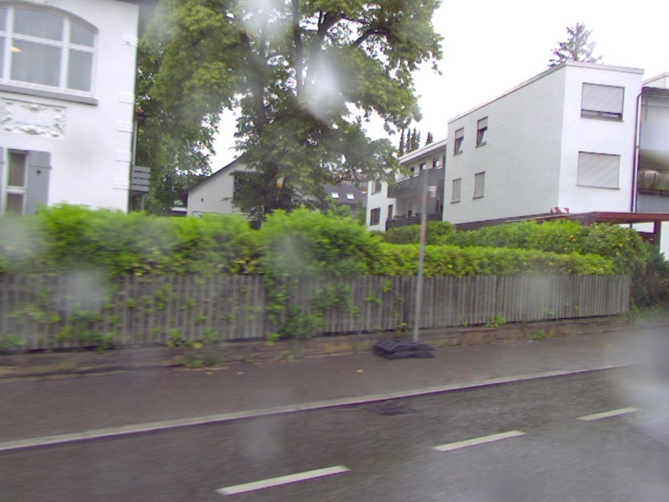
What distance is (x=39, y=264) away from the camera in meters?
6.55

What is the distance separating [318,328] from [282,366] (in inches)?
40.6

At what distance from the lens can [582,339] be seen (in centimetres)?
1136

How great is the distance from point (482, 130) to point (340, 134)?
947 cm

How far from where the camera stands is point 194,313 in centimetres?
753

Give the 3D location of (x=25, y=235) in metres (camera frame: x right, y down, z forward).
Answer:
(-3.37, -0.16, 6.36)

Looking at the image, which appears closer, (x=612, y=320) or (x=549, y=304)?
(x=549, y=304)

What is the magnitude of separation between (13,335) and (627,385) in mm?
12968

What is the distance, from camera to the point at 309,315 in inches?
336

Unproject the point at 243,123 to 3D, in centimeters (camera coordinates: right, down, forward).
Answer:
(-409, -545, 2706)

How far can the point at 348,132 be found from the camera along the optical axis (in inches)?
1090

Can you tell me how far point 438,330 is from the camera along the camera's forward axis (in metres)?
10.1

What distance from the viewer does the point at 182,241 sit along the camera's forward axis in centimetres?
744

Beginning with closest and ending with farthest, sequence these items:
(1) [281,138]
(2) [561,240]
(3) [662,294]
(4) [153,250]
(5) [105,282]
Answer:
1. (5) [105,282]
2. (4) [153,250]
3. (2) [561,240]
4. (3) [662,294]
5. (1) [281,138]

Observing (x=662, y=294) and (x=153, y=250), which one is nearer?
(x=153, y=250)

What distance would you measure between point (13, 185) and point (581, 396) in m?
13.5

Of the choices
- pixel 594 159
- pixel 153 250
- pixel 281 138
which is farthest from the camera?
pixel 594 159

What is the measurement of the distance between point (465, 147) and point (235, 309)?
28965 mm

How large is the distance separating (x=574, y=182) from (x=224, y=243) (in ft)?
73.4

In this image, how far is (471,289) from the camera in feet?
35.2

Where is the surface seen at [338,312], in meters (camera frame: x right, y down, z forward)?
(0.04, 0.87, 8.94)

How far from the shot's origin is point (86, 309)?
6672 mm

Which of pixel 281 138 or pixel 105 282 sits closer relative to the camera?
pixel 105 282
